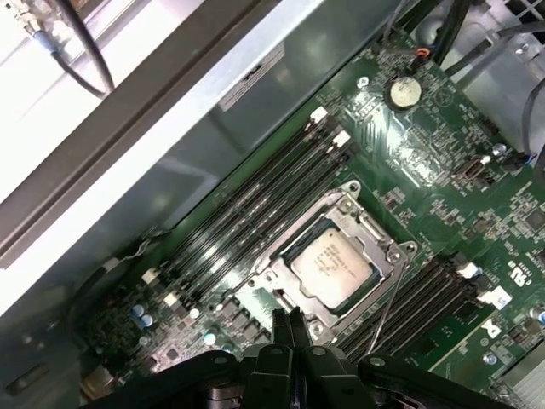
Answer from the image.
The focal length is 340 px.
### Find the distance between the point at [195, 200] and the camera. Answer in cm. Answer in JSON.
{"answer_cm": 22}

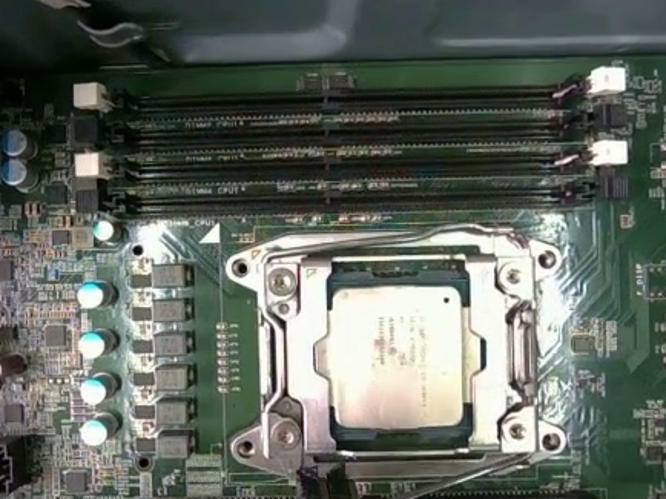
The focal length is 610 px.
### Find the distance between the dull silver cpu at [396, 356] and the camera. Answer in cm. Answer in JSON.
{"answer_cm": 18}

